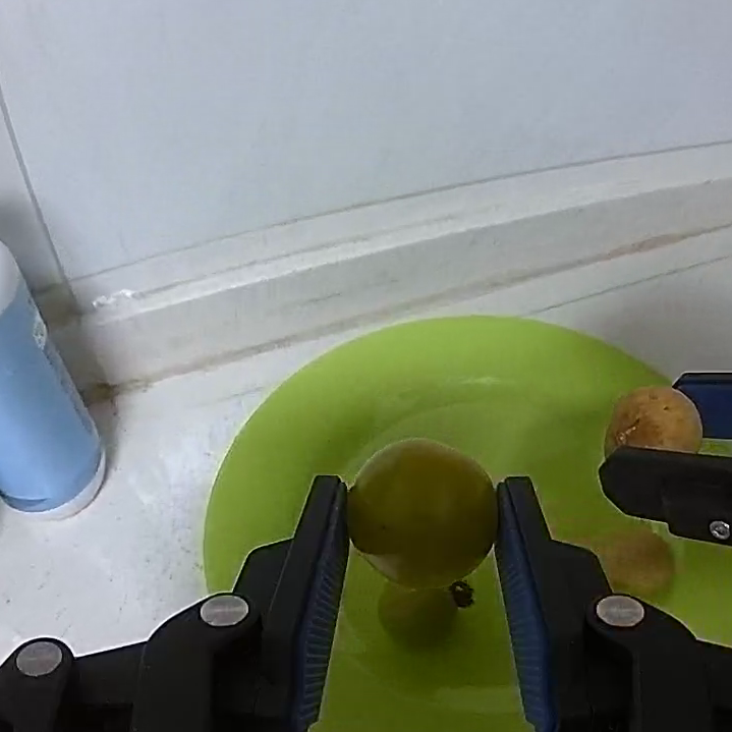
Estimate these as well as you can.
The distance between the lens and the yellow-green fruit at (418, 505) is 11 cm.
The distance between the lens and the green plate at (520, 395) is 29 cm.
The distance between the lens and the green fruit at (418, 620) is 20 cm.
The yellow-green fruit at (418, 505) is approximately 3 cm in width.
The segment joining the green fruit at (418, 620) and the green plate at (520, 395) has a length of 13 cm.
